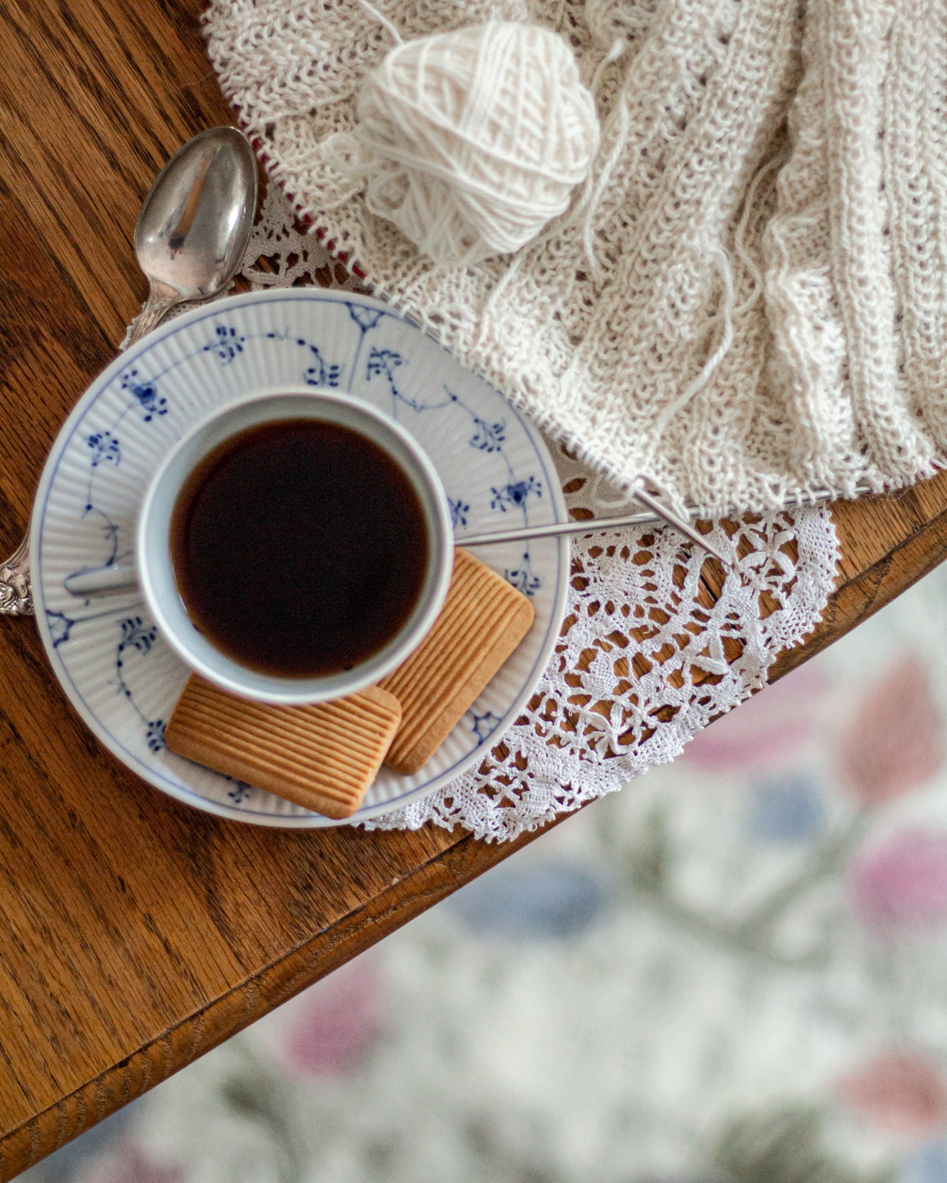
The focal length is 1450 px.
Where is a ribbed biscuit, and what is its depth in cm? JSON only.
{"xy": [287, 743], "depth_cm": 38.6}
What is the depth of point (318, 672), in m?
0.390
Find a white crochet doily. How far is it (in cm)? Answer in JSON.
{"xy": [612, 626], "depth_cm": 41.7}
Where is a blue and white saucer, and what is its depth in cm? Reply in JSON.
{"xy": [206, 382], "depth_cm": 39.3}
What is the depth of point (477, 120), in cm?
36.8
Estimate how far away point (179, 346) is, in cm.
39.0
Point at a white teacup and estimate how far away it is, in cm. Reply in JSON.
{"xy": [164, 566], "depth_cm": 38.0}
